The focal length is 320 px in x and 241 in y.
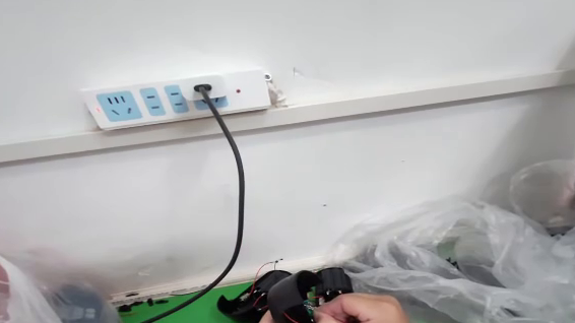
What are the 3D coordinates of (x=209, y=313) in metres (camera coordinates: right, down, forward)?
(-0.120, 0.304, 0.437)

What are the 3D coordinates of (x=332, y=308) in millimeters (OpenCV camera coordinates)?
(44, 188, 277)

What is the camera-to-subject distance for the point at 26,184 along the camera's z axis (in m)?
0.40

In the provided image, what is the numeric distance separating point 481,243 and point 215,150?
1.359 feet

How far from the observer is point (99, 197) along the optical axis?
0.42 metres

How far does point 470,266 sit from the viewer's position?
1.399 feet

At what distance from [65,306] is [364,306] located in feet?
1.23

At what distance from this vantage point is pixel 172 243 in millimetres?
473

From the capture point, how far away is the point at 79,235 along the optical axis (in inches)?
17.54

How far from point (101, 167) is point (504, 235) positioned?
0.53 m

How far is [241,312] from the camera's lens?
424 mm

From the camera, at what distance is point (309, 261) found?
0.53m

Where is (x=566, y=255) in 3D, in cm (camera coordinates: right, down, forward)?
(31.7, 13.8, 32.5)

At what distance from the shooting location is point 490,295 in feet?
0.86

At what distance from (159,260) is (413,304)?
39.6cm

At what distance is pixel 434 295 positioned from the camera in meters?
0.33
